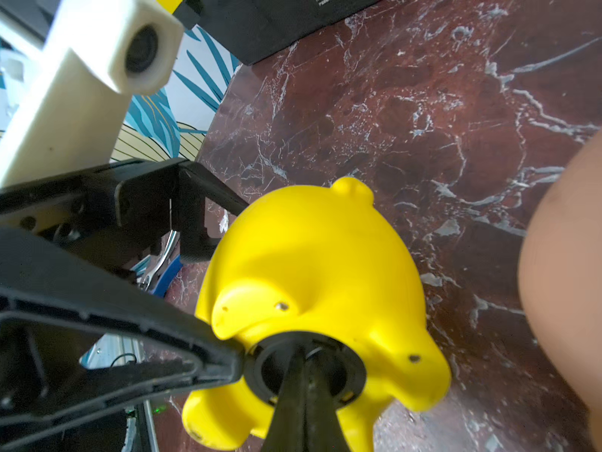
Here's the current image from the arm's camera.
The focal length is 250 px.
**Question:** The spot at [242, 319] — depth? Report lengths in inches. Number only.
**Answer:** 2.8

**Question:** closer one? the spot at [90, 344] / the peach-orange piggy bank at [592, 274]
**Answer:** peach-orange piggy bank at [592, 274]

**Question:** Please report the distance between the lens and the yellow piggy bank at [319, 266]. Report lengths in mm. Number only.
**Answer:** 79

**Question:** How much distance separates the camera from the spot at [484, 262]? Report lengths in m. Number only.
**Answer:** 0.141

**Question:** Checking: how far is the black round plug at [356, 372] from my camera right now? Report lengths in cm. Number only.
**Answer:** 8.6

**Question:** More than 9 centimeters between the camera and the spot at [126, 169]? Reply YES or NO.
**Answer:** YES

